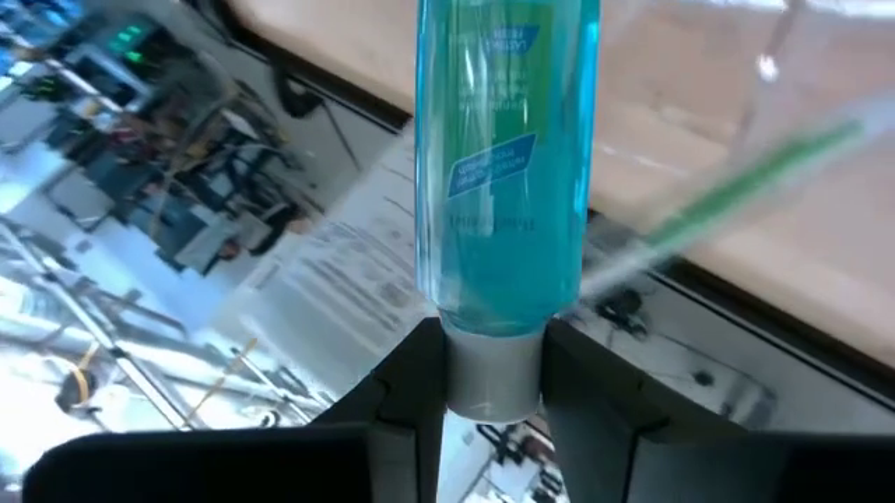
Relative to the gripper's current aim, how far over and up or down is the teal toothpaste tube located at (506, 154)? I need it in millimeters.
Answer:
right: 0 millimetres / up: 44 millimetres
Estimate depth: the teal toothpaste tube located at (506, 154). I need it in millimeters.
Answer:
85 millimetres
